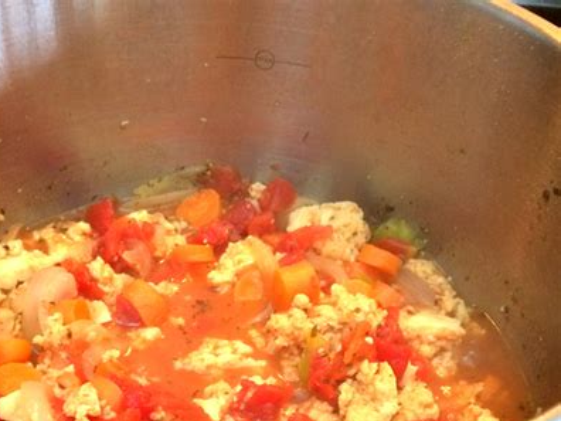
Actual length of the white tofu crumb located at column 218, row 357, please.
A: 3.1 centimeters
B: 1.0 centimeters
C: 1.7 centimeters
A
